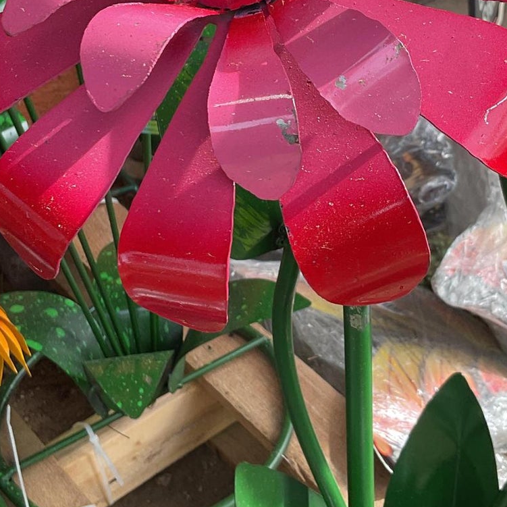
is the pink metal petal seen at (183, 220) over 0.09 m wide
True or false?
false

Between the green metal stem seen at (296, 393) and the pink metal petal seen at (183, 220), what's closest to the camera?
the pink metal petal

